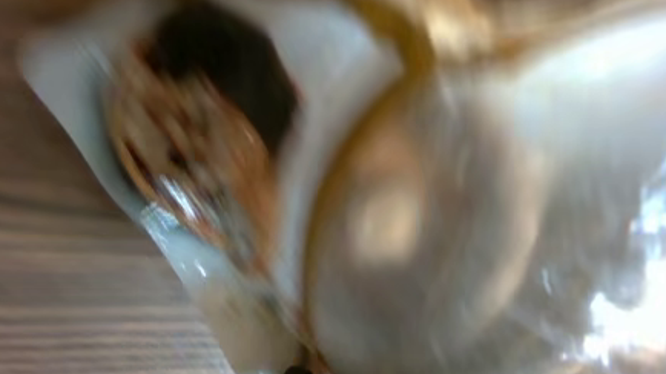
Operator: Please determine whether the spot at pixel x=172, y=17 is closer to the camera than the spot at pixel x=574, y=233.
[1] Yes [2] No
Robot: 1
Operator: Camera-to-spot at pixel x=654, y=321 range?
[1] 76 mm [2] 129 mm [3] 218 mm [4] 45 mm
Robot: 2
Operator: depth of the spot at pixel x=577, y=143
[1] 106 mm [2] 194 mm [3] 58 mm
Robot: 1
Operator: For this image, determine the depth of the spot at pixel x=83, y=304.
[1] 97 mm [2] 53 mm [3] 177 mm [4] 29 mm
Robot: 1
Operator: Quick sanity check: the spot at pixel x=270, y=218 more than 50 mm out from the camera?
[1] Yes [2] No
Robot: 1
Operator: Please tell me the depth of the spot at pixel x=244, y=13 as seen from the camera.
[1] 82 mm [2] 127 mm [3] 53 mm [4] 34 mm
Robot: 1
